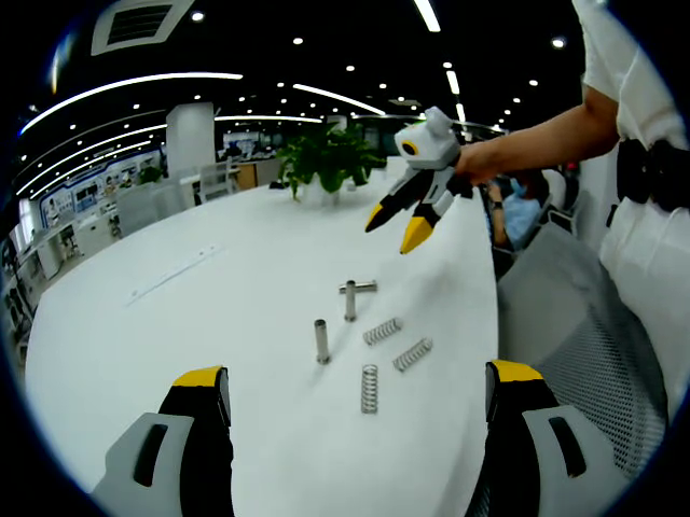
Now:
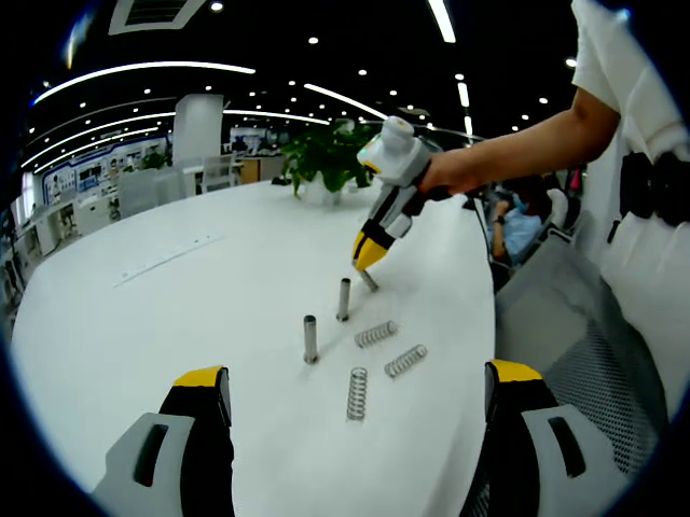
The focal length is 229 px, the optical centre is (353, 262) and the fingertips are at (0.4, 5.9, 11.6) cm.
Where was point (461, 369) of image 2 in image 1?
[467, 359]
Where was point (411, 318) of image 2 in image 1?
[416, 312]
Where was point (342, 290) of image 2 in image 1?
[348, 291]
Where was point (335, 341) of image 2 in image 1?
[345, 341]
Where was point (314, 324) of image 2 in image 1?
[324, 327]
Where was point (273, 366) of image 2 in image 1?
[287, 370]
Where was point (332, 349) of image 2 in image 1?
[343, 349]
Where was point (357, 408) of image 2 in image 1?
[370, 403]
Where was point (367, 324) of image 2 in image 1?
[374, 322]
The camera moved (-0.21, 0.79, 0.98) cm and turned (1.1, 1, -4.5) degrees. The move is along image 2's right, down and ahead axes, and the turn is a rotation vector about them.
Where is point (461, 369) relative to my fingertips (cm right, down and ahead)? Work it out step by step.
Match in image 1: (467, 359)
Lens distortion: too large to triangulate
Depth ≈ 22.6 cm
Right of the camera ≈ 12.8 cm
Down from the camera ≈ 12.7 cm
From the fingertips = (right, down, depth) - fingertips = (12.8, 12.7, 22.6) - (0.4, 5.9, 11.6) = (12.4, 6.8, 11.0) cm
Between the fingers? no
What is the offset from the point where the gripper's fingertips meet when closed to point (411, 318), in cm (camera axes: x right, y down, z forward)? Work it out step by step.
Match in image 1: (416, 312)
Lens distortion: small
With the camera's turn undone = (416, 312) rotated by (-1.1, -1, 4.5) degrees = (408, 321)
Shift in x = 408 - 411 = -3 px, too small to triangulate
Depth ≈ 30.7 cm
Right of the camera ≈ 8.1 cm
Down from the camera ≈ 7.8 cm
From the fingertips = (right, down, depth) - fingertips = (8.1, 7.8, 30.7) - (0.4, 5.9, 11.6) = (7.7, 1.9, 19.1) cm
Between the fingers? no
